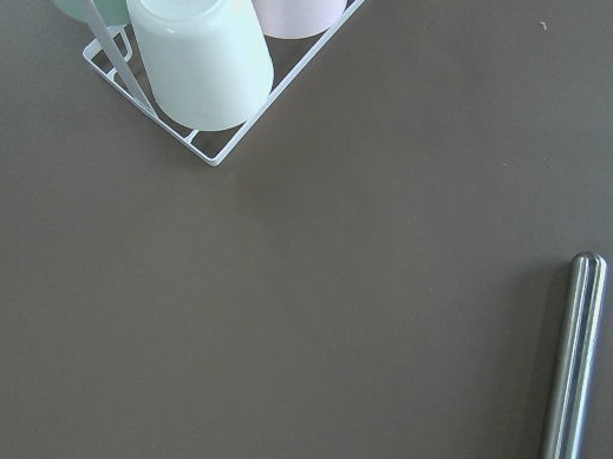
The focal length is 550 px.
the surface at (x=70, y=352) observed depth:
386 millimetres
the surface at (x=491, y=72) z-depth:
438 millimetres
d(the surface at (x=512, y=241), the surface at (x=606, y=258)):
72 millimetres
